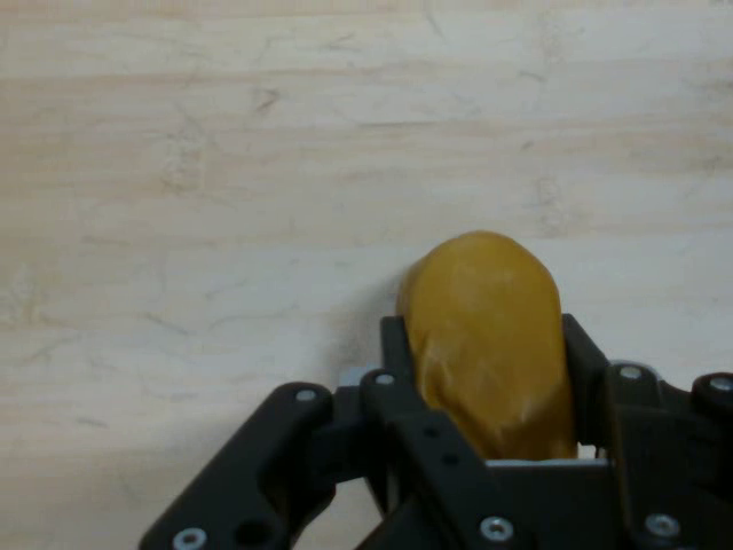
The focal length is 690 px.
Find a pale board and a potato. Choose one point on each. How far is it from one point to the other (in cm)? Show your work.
Pale board: pixel (230, 172), depth ≈ 22.9 cm
Potato: pixel (493, 332), depth ≈ 17.1 cm
Gap in the image plane ≈ 9.0 cm
Depth gap = 22.9 − 17.1 = 5.8 cm
Straight-line distance = √(gap in the image plane² + depth gap²) = √(9.0² + 5.8²) = 10.7 cm
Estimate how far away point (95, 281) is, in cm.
21.6
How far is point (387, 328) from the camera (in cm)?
18.2
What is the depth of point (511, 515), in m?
0.096
